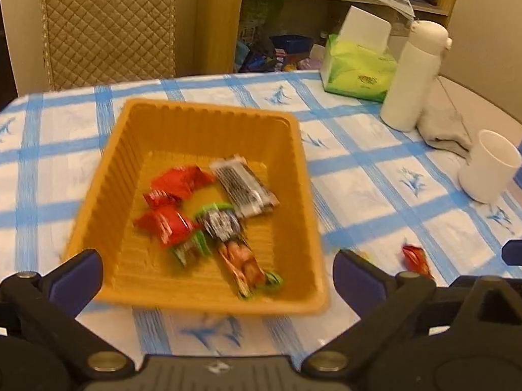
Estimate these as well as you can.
### Looking through the camera, which side of the small red packet near (417, 260) does the black-and-white bar sit on, left or right?
A. left B. right
A.

### Is the pixel column number of the small red packet near (417, 260) lower than that of the image's centre column?
A. no B. yes
A.

